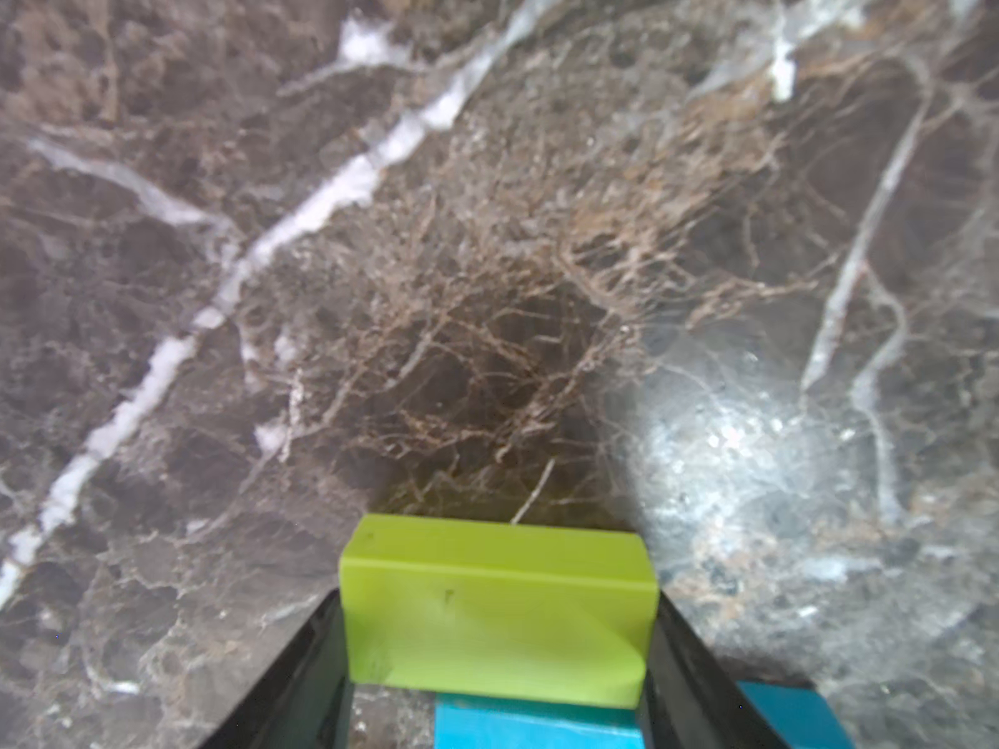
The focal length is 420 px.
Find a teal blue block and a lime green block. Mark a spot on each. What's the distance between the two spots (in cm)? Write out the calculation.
Teal blue block: at (474, 721), depth: about 8.9 cm
Lime green block: at (490, 610), depth: about 8.0 cm
Gap in the image plane: about 2.7 cm
Depth gap = 8.9 - 8.0 = 0.9 cm
Total distance = sqrt(gap in the image plane^2 + depth gap^2) = sqrt(2.7^2 + 0.9^2) = 2.8 cm
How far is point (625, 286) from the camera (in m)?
0.075
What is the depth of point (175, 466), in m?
0.093
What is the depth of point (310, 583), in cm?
10.0
